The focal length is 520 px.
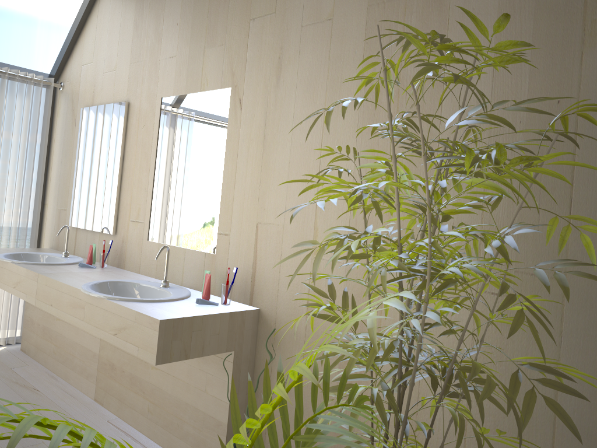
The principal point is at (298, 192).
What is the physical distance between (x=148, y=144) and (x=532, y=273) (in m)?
2.34

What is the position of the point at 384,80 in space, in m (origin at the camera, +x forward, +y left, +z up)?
(1.18, -0.20, 0.26)

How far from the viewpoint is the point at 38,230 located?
163 inches

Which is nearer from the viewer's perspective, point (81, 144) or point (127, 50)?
point (127, 50)

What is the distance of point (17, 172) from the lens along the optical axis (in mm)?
3944

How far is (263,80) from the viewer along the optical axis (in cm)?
250

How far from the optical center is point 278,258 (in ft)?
7.66

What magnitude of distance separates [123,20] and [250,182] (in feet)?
5.88

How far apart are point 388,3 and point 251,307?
4.76ft

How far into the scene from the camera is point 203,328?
2.15m

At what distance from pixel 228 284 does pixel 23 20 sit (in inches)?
515

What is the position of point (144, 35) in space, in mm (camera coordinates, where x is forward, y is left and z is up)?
(3312, 990, 1012)

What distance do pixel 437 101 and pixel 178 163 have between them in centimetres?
161

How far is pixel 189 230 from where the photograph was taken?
9.23 ft

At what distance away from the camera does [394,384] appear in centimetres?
124

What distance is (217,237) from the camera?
2.64 meters

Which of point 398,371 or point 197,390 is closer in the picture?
point 398,371

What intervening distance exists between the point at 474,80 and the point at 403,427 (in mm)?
1162

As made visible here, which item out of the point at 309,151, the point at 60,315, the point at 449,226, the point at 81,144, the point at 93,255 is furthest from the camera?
the point at 81,144

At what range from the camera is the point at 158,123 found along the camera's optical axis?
3.11 m

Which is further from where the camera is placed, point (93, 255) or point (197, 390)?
point (93, 255)

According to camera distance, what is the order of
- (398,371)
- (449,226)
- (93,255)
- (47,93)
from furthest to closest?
(47,93) > (93,255) > (449,226) > (398,371)

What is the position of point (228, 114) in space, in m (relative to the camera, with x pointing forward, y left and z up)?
(2.66, 0.36, 0.41)
